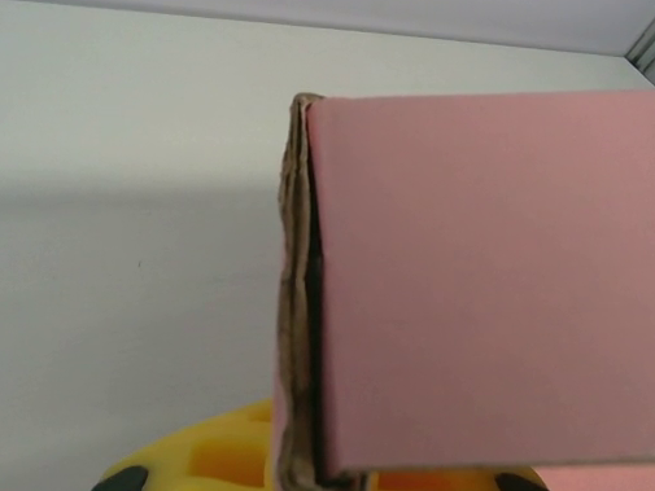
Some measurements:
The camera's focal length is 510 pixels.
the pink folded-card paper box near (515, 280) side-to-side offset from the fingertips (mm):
22 right
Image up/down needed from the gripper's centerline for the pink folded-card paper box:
up
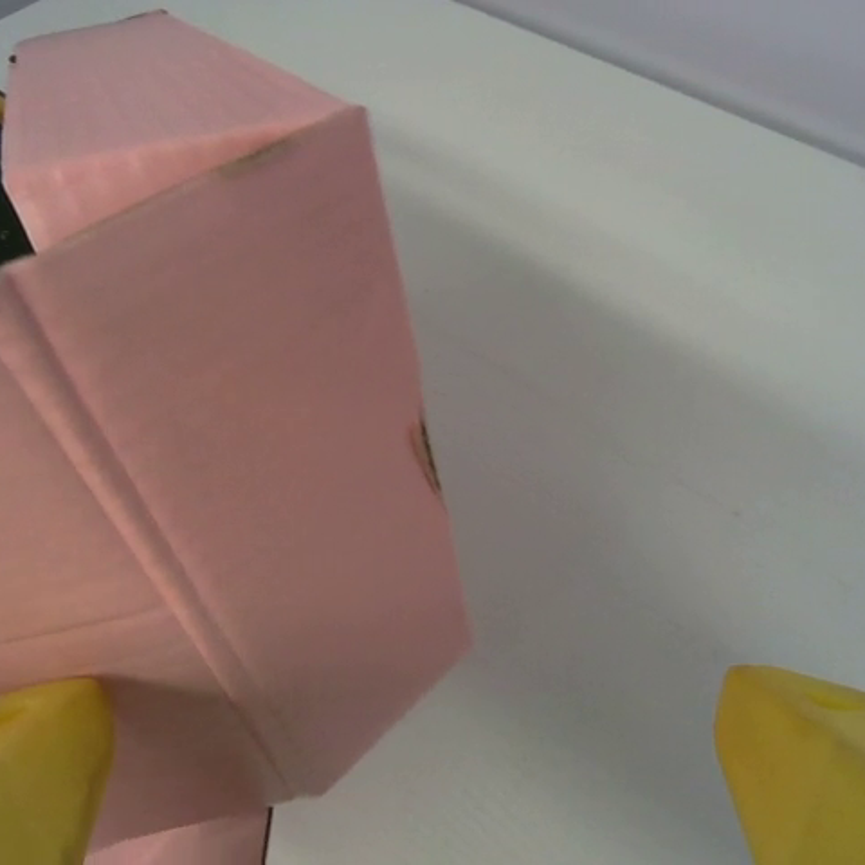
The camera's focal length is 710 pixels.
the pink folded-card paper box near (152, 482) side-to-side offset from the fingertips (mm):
28 left
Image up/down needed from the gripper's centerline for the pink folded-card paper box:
up
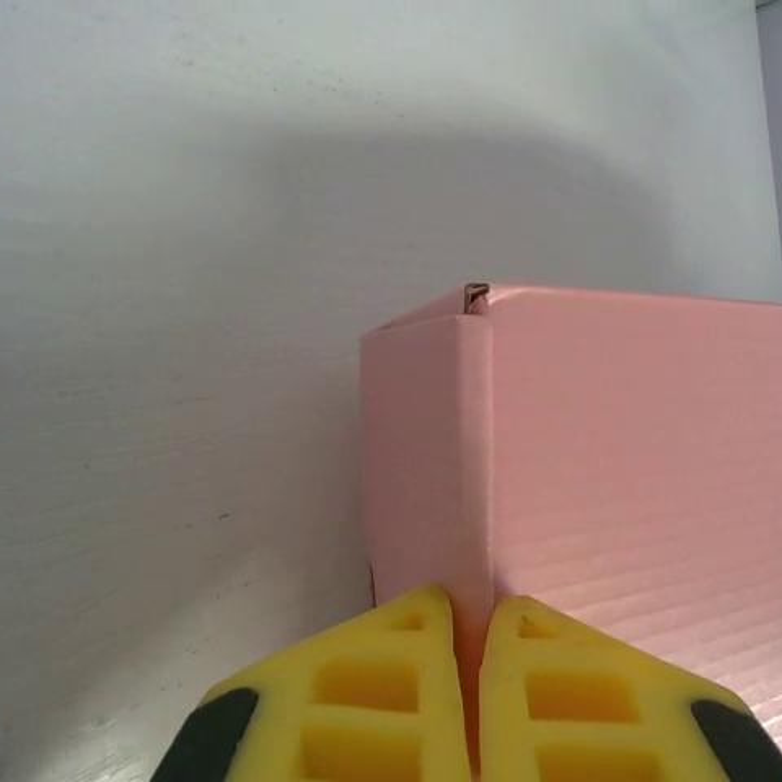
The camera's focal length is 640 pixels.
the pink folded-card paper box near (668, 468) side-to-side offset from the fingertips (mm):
32 right
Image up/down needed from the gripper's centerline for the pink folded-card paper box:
up
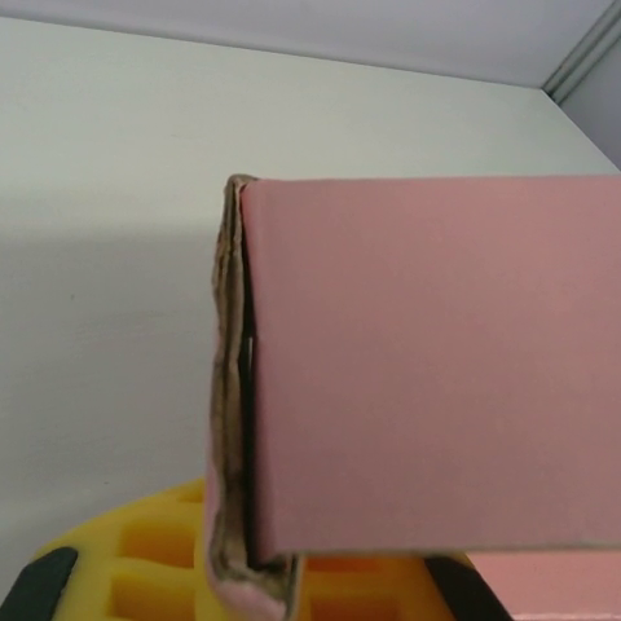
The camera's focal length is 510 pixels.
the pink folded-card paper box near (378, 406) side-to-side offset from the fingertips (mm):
13 right
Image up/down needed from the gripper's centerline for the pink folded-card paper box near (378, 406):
up
